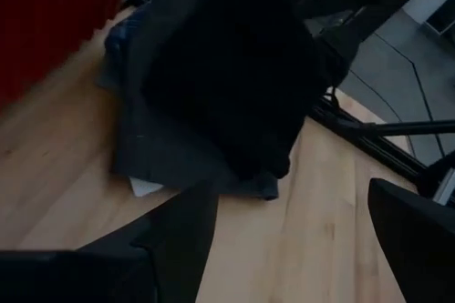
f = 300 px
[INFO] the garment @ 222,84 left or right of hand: left
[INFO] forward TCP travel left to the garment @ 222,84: 243 millimetres
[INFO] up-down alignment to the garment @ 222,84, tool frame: 2 millimetres up
